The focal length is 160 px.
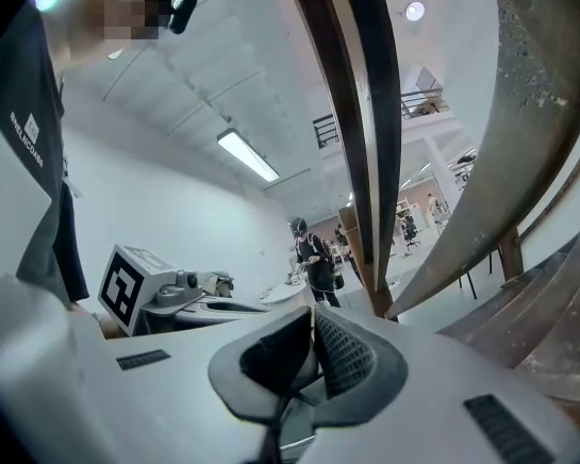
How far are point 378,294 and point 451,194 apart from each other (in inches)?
128.40

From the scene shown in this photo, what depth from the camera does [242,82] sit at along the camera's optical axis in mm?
1091

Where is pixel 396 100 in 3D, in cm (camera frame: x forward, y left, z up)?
(14.1, -13.2, 16.9)

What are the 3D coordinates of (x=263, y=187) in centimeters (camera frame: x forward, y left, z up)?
(354.5, 61.0, 99.0)

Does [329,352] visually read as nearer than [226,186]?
Yes

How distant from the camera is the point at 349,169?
17.36 inches

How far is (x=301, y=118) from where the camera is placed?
1.57m

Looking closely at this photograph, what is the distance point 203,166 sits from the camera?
6.135ft

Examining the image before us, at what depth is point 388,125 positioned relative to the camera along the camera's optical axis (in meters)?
0.17

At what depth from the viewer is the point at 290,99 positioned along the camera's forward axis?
1.26 m

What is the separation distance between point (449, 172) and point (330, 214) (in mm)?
2966

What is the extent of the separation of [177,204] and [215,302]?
1569 millimetres

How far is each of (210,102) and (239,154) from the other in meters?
0.61

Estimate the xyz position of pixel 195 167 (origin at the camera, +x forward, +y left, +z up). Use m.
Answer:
(1.715, 1.139, 0.748)

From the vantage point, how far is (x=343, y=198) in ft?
12.45

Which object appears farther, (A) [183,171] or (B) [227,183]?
(B) [227,183]

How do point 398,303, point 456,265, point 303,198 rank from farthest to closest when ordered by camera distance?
point 303,198, point 398,303, point 456,265

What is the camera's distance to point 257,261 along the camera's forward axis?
92.99 inches

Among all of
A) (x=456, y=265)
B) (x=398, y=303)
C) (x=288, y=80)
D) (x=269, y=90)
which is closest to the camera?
(x=456, y=265)

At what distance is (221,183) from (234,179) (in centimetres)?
41.2

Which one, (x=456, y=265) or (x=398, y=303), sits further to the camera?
(x=398, y=303)

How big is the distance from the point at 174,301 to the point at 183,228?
4.934 feet

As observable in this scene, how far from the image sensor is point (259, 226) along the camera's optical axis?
111.20 inches
